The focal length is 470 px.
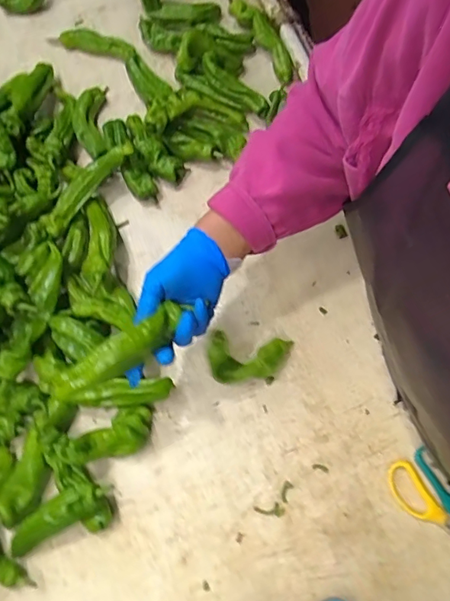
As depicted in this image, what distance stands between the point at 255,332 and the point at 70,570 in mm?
371

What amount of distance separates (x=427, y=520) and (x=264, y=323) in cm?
30.5

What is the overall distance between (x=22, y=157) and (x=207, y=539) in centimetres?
60.4

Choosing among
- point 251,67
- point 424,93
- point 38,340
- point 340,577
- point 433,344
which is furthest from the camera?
point 251,67

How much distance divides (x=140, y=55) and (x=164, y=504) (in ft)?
2.276

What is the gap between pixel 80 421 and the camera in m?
0.628

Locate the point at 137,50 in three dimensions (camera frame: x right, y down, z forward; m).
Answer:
(-0.147, -0.418, 0.787)

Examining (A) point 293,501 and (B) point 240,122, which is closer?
(A) point 293,501

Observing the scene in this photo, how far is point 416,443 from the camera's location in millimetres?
573

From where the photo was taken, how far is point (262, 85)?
77.2 cm

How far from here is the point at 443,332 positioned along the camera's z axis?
0.313m

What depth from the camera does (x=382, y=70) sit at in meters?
0.333

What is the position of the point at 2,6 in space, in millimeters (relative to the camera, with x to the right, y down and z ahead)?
(-406, -536, 857)

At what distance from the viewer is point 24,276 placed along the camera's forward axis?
0.641m

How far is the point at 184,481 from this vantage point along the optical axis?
58.9cm

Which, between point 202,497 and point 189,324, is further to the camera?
point 202,497

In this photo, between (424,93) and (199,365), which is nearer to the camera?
(424,93)

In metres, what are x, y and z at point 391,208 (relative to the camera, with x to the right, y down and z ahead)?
(0.121, -0.066, 0.340)

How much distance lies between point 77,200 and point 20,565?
1.587 ft

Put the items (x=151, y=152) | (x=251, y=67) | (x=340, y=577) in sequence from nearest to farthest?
1. (x=340, y=577)
2. (x=151, y=152)
3. (x=251, y=67)

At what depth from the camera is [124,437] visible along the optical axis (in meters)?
0.589

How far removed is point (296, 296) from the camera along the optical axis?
657mm

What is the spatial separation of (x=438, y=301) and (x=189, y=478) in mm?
401
